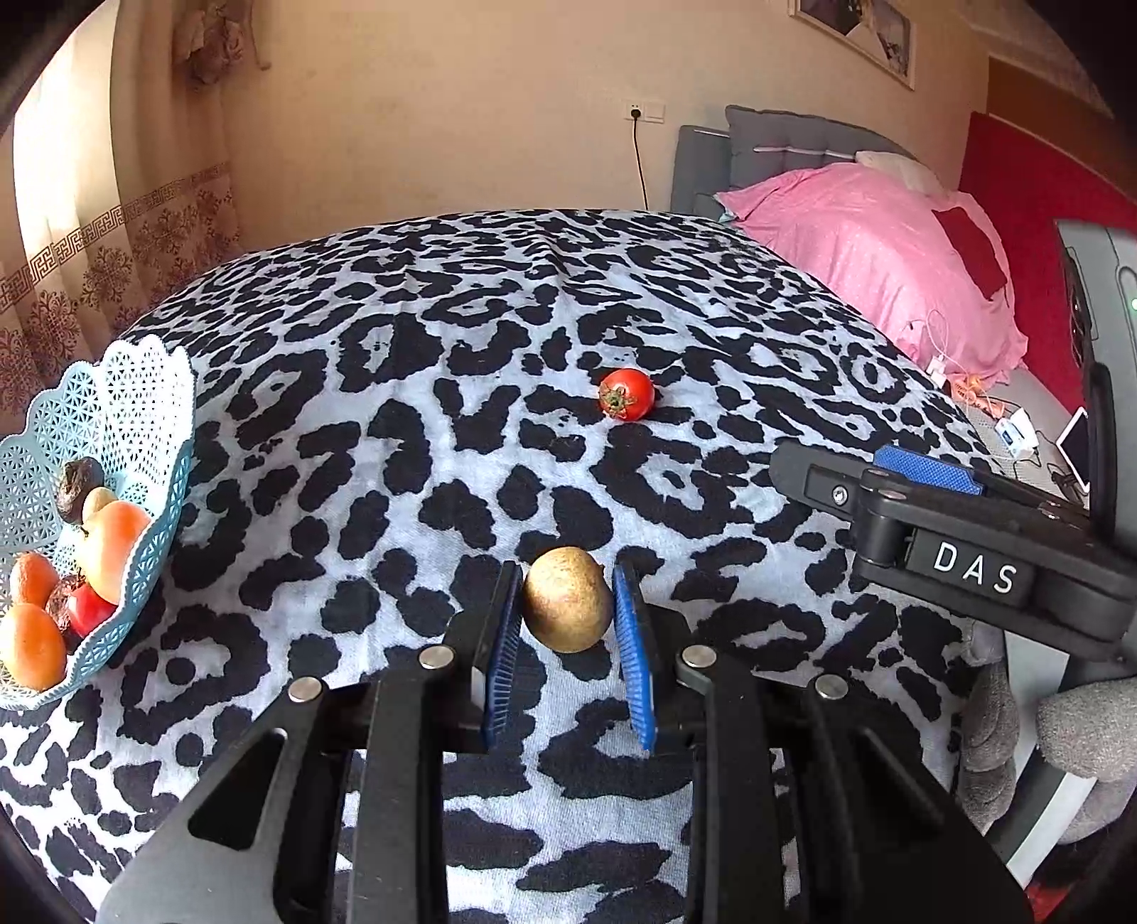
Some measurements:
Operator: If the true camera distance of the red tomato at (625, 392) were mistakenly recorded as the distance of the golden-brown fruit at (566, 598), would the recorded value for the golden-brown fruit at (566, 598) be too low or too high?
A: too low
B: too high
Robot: B
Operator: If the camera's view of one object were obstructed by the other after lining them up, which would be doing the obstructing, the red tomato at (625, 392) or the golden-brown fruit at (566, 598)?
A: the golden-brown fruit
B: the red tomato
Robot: A
